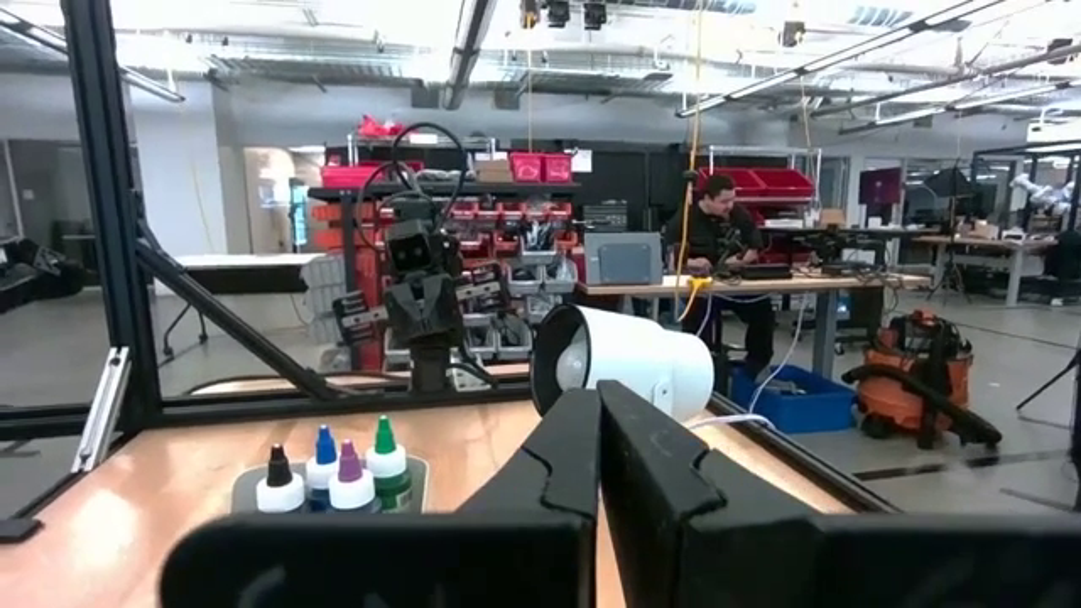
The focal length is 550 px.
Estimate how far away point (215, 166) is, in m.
4.747
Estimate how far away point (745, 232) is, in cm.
305.9
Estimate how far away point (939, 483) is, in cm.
217.3
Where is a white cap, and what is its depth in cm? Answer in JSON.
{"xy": [350, 492], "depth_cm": 33.6}
